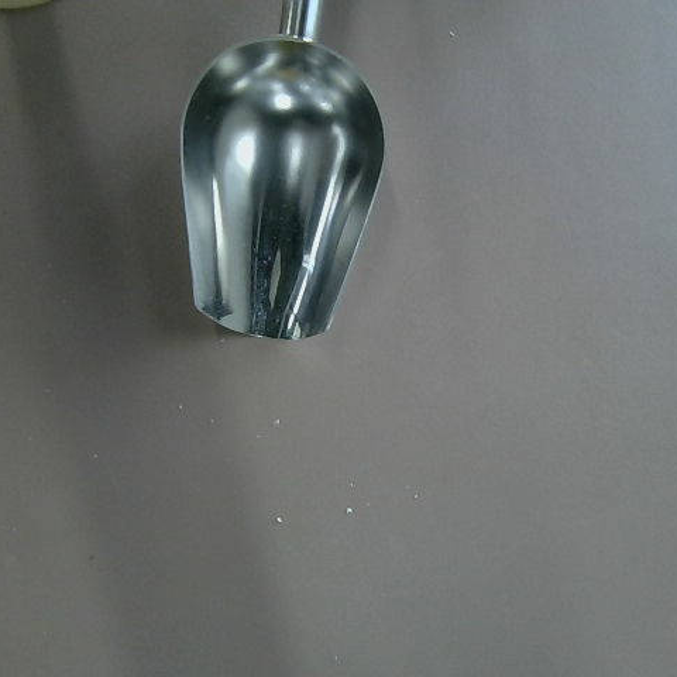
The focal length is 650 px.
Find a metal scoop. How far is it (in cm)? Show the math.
Pixel: (282, 191)
Edge pixels: (182, 169), (381, 169)
Size in the image = 381 − 182 = 199 px
Actual size ≈ 9.5 cm
Depth = focal length × actual size ÷ size in the image = 650 × 9.5 ÷ 199 = 31.0 cm
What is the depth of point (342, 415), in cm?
35.9
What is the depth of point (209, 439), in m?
0.36
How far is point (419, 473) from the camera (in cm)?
36.4
